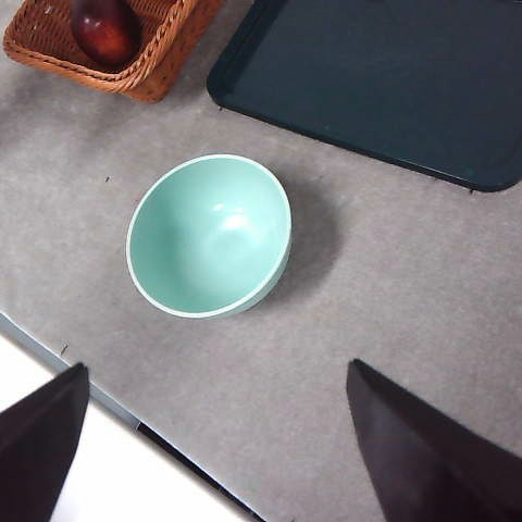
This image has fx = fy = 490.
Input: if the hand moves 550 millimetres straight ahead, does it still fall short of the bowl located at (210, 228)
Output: no
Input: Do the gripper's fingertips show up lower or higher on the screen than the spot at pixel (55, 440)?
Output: higher
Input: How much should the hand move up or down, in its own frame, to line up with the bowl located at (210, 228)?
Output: down: 47 millimetres
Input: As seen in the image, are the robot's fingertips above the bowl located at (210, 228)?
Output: no
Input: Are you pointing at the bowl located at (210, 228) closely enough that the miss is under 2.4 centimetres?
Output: no
